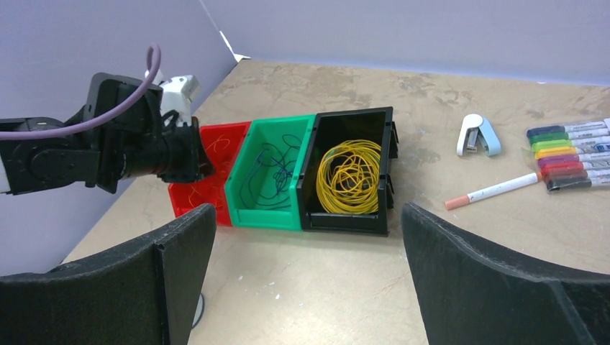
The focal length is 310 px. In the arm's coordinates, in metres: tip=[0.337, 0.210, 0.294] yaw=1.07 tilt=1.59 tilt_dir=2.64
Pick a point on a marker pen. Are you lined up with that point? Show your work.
Marker pen: at (588, 157)
Where the gripper would land if it went straight down: (397, 338)
Gap right in the picture ≈ 0.267 m
Gap up in the picture ≈ 0.179 m
Picture right, in the arm's axes = (cos(yaw), sin(yaw)) = (cos(1.07), sin(1.07)) = (0.480, 0.877)
Picture up, in the arm's axes = (-sin(yaw), cos(yaw)) = (-0.877, 0.480)
Move = gap right × picture right + gap up × picture up = 0.267 × (0.480, 0.877) + 0.179 × (-0.877, 0.480) = (-0.029, 0.320) m
Goal = tip + move = (0.337, 0.210) + (-0.029, 0.320) = (0.308, 0.530) m
Length of the move = √((-0.029)² + 0.320²) = 0.321 m
Lined up (within 0.02 m)? 0.321 ≥ 0.02, so no
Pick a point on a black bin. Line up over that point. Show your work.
Black bin: at (367, 123)
Where the gripper would land if it went straight down: (397, 338)
Gap right in the picture ≈ 0.014 m (measured parallel to the ground, though from here the point appears left of the landing spot)
Gap up in the picture ≈ 0.286 m
Picture right, in the arm's axes = (cos(yaw), sin(yaw)) = (cos(1.07), sin(1.07)) = (0.480, 0.877)
Picture up, in the arm's axes = (-sin(yaw), cos(yaw)) = (-0.877, 0.480)
Move = gap right × picture right + gap up × picture up = 0.014 × (0.480, 0.877) + 0.286 × (-0.877, 0.480) = (-0.244, 0.150) m
Goal = tip + move = (0.337, 0.210) + (-0.244, 0.150) = (0.093, 0.360) m
Length of the move = √((-0.244)² + 0.150²) = 0.286 m
Lined up already (within 0.02 m)? 0.286 ≥ 0.02, so no
